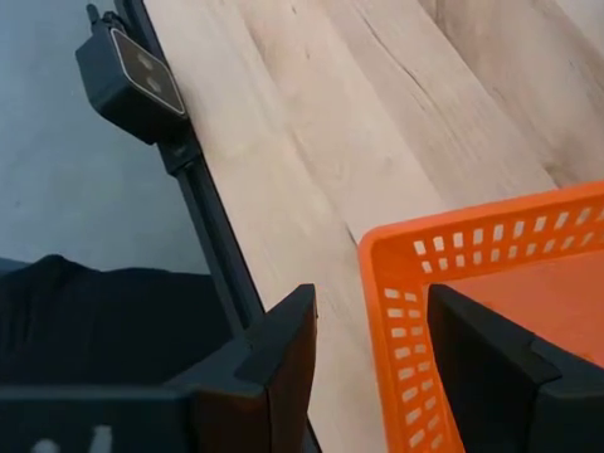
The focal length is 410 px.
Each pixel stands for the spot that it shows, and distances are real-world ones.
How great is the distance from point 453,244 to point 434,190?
50 mm

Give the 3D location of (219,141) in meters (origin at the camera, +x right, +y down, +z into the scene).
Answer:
(-0.048, -0.050, 0.249)

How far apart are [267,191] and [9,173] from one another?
1.561 metres

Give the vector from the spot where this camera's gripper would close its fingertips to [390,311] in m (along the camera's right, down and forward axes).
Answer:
(0.011, 0.011, 0.039)

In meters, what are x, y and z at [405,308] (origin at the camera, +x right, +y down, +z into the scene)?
(0.041, 0.033, 0.159)

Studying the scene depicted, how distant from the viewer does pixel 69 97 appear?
57.02 inches

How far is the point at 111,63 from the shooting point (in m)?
0.218

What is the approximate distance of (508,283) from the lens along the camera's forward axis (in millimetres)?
170

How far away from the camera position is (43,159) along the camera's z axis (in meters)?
1.415

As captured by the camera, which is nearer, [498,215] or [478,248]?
[498,215]

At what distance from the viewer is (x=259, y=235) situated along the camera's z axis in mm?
223

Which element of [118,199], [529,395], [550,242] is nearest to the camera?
[529,395]

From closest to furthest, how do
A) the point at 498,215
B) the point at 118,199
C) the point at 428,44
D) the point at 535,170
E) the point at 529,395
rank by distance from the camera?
1. the point at 529,395
2. the point at 498,215
3. the point at 535,170
4. the point at 428,44
5. the point at 118,199

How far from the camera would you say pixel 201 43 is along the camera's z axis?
0.275 meters

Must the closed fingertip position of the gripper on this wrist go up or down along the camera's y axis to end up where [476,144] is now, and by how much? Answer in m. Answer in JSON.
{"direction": "up", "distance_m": 0.059}

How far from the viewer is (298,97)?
0.236m

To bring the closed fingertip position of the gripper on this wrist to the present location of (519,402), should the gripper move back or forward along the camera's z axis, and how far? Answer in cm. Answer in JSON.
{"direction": "back", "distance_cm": 4.5}

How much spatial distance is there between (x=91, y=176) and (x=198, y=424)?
4.716 ft

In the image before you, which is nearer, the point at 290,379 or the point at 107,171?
the point at 290,379

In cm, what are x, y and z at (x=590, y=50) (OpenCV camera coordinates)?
(13.7, -8.4, 18.1)

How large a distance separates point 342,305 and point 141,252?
1.078 m

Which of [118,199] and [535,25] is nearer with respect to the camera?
[535,25]

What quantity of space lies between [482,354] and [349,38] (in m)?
0.207

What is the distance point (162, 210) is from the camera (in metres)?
1.180

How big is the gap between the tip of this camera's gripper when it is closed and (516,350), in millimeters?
44

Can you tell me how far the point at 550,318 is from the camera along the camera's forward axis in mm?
160

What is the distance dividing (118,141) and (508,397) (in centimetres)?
141.3
